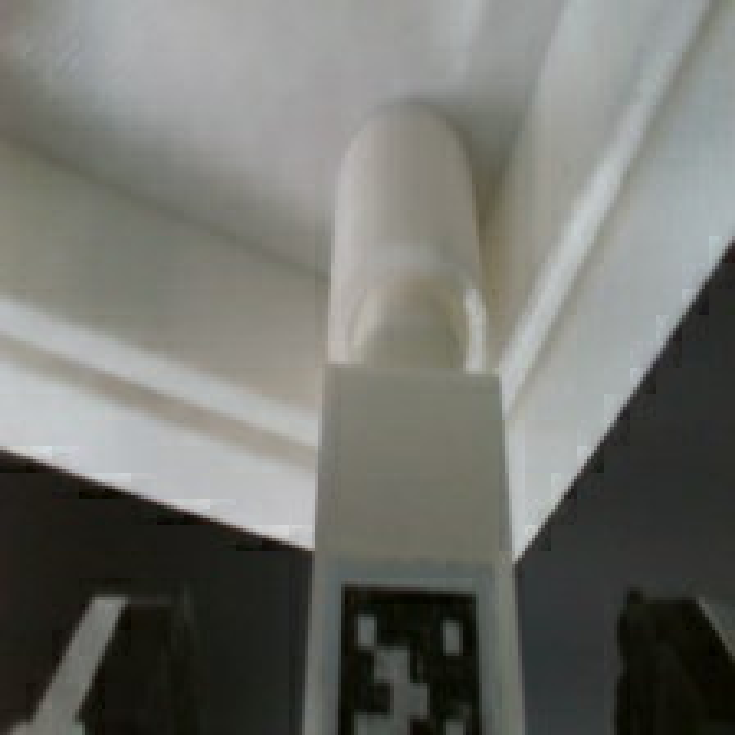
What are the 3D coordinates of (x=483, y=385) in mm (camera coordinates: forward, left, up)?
(89, -19, -2)

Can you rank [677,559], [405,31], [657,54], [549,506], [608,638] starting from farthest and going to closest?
[608,638]
[677,559]
[549,506]
[405,31]
[657,54]

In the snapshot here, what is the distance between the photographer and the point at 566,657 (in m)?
0.23

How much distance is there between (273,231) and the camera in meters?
0.13

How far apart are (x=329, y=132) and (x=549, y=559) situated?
0.13 meters

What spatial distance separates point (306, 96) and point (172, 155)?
33 mm

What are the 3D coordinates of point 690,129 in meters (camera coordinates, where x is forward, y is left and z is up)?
(0.083, -0.051, 0.021)

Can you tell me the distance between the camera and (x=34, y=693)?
26.3 cm

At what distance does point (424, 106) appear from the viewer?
4.46 inches

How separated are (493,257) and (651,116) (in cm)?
4.1

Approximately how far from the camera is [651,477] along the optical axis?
174 millimetres

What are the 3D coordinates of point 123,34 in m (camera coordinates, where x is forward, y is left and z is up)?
(0.107, 0.051, 0.038)

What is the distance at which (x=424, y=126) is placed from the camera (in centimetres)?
11.1

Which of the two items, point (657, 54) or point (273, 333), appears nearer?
point (657, 54)

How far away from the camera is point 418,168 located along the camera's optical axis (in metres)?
0.10

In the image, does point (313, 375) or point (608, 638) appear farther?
point (608, 638)

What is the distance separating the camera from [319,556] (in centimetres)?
8.0

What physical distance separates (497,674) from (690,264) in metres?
0.06

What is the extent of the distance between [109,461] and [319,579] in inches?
2.92

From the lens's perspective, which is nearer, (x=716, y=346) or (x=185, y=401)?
(x=185, y=401)

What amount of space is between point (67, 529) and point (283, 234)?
124mm

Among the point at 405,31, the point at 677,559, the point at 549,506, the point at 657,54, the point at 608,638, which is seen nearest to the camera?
the point at 657,54

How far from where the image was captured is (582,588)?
20.7 cm
